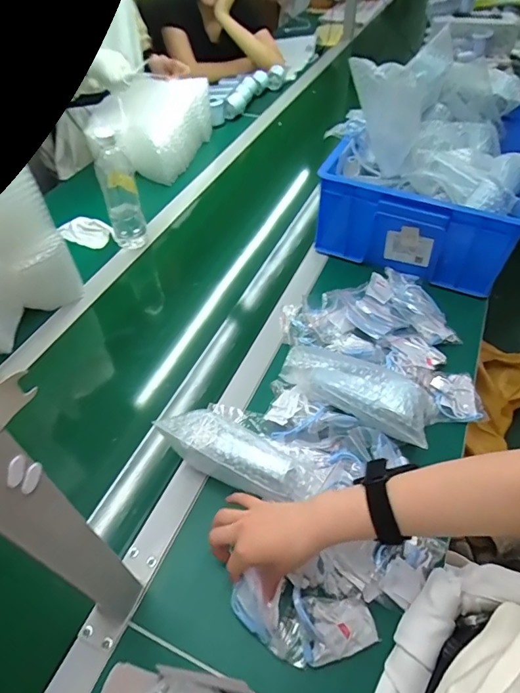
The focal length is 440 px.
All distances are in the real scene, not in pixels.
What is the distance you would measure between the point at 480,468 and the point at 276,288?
538 millimetres

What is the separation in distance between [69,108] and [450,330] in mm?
1011

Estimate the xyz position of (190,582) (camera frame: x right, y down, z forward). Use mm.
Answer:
(-83, 282, 525)

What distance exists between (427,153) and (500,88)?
0.208 meters

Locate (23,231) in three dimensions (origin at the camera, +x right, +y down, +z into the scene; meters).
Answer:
(-0.358, -0.174, 0.665)

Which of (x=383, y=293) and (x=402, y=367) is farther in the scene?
(x=383, y=293)

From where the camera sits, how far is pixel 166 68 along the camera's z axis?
3.683 ft

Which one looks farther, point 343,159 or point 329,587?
point 343,159

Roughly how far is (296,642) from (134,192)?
75.6cm

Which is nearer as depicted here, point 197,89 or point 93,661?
point 93,661

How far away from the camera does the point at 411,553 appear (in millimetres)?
492

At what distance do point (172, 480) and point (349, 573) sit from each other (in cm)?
24.1

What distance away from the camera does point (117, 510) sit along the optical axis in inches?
21.66

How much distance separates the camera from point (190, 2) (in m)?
1.343

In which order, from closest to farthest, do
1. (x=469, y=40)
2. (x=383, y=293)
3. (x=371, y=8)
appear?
(x=383, y=293), (x=469, y=40), (x=371, y=8)

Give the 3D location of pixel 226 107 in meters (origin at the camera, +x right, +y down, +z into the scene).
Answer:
(-0.093, -0.672, 1.238)

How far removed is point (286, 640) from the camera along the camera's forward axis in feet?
1.496

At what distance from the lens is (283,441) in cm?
58.2

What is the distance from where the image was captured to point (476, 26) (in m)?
1.282

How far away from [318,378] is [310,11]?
1.995 meters

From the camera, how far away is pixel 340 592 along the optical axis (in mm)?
474

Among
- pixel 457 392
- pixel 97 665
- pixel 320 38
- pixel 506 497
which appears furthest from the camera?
pixel 320 38

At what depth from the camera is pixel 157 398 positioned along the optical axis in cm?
107.1
